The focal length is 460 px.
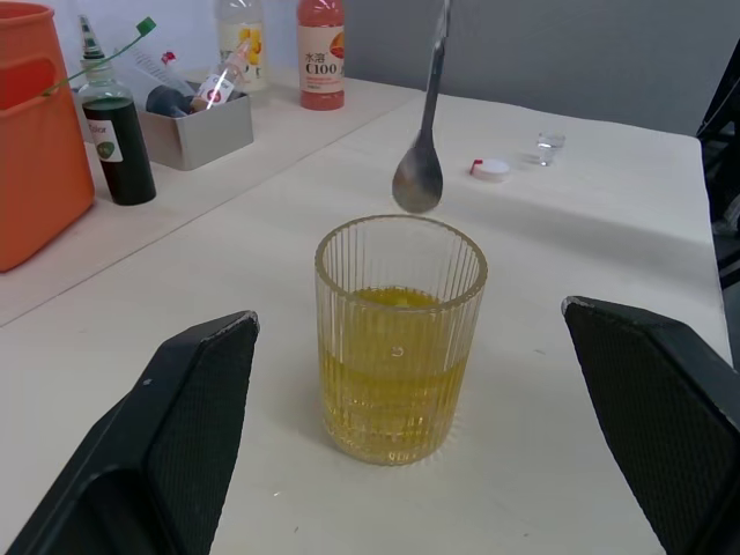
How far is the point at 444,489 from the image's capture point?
0.656 ft

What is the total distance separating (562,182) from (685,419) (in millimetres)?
448

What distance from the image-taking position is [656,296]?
314 mm

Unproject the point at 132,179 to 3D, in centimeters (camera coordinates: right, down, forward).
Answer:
(-20.0, -8.4, 38.5)

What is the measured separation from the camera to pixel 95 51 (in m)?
0.34

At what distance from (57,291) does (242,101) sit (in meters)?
0.29

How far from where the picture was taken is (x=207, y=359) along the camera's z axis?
2.89 inches

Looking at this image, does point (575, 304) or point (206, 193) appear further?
point (206, 193)

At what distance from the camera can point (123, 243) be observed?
1.162ft

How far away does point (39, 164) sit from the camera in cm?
31.7

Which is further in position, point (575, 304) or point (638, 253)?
point (638, 253)

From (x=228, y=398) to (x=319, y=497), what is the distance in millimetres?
136

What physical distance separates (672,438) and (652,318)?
21mm

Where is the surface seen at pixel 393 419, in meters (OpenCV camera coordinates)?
(0.011, 0.059, 0.192)

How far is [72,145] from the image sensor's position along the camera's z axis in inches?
13.65

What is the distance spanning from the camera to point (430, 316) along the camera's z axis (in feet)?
0.52

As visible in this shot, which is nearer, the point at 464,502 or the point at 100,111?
the point at 464,502
